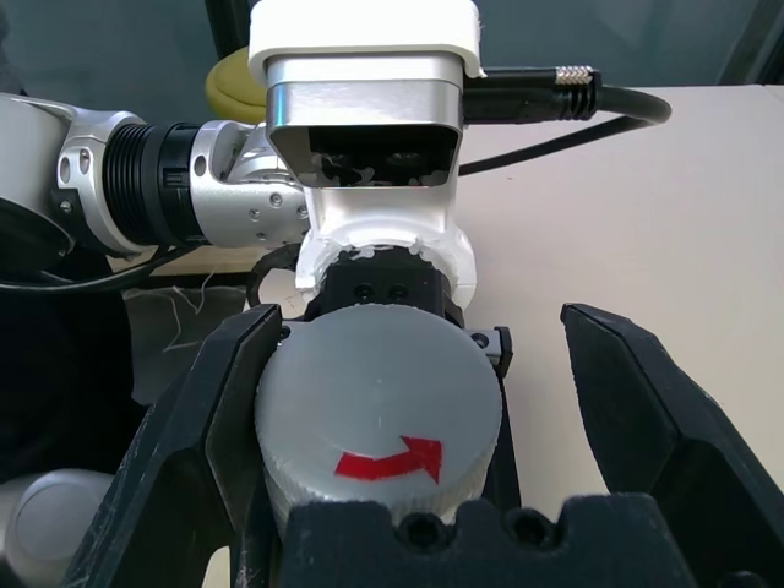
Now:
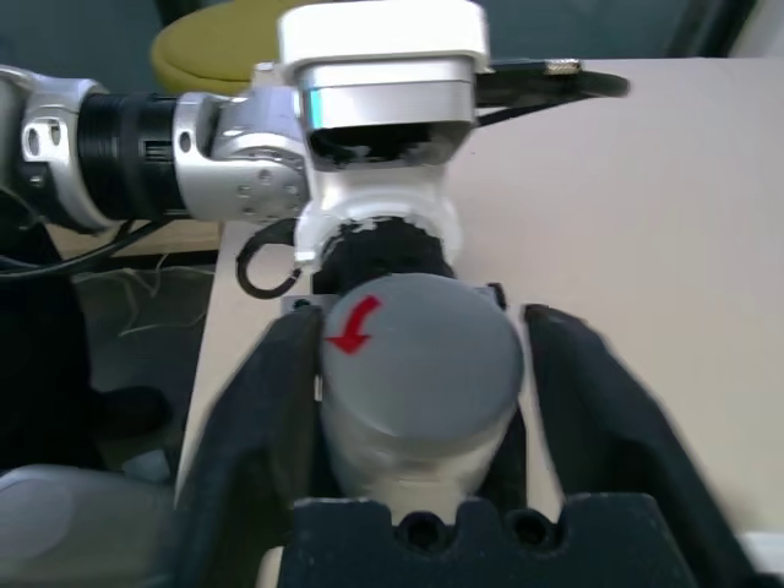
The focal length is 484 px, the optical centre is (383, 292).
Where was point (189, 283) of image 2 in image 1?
[232, 303]
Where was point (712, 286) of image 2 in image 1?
[758, 321]
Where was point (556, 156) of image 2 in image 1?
[594, 184]
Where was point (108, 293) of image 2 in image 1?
[155, 310]
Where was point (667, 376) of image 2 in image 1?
hidden
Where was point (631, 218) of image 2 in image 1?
[671, 249]
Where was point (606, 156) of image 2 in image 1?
[647, 185]
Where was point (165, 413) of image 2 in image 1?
hidden
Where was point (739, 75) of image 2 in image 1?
out of view
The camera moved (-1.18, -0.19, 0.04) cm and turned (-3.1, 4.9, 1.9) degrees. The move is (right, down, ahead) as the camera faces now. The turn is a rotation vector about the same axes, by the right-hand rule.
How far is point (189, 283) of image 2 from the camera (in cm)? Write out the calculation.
Match in image 1: (232, 303)
Lens distortion: small
Corrected for the turn = (232, 303) rotated by (3.1, -4.9, -1.9) degrees = (185, 283)
Disparity in x = 185 - 189 = -4 px, too small to triangulate
Estimated depth ≈ 118.1 cm
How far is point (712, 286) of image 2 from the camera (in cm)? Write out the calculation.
Match in image 1: (758, 321)
Lens distortion: small
Corrected for the turn = (758, 321) rotated by (3.1, -4.9, -1.9) degrees = (696, 283)
Disparity in x = 696 - 712 = -16 px
Pixels from centre = 696 - 383 = 313 px
Depth = (focal length · move right - pixels from centre · move ahead) / disparity = (484 · (-1.18) - 313 · 0.04) / (-16) = (-571.12 - 12.52) / (-16) = -583.64 / (-16) = 36.5 cm
